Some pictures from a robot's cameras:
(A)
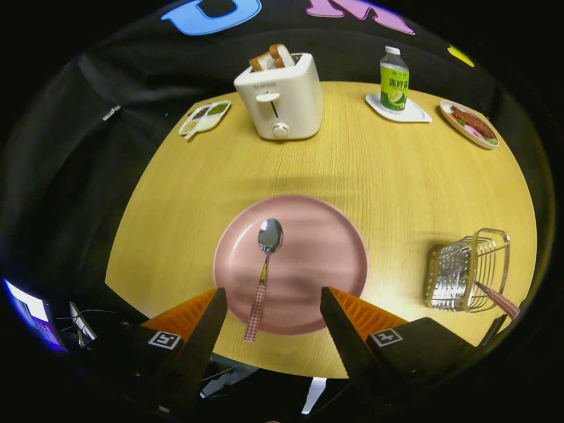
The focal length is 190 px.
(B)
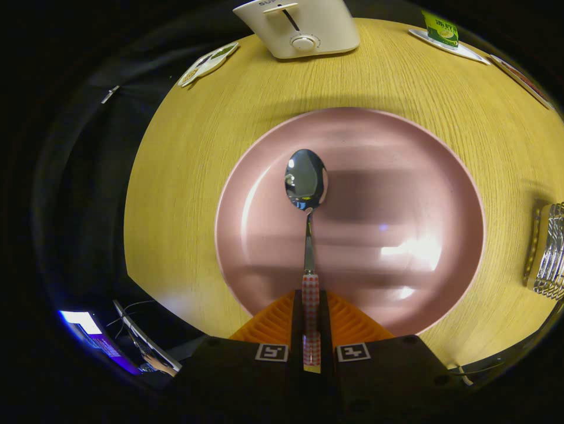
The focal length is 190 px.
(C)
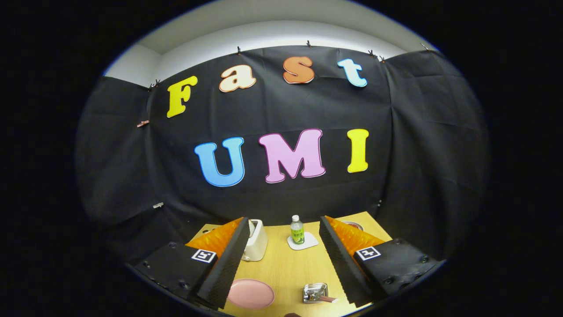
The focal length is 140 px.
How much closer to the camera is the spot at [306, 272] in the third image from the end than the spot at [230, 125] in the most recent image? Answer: 51.0 centimetres
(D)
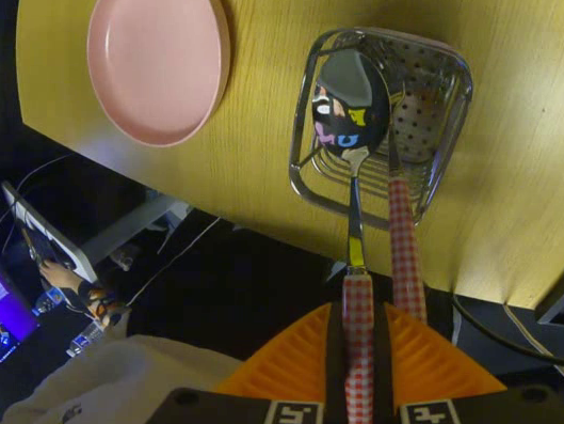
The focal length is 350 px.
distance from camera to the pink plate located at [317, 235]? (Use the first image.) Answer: about 25.2 centimetres
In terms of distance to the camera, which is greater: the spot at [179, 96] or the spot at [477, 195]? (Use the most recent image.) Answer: the spot at [179, 96]
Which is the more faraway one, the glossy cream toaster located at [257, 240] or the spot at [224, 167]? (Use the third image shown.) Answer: the spot at [224, 167]
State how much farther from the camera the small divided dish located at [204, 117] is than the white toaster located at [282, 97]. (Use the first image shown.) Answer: about 22.4 centimetres
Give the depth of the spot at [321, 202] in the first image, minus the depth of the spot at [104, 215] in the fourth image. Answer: -108.8 centimetres
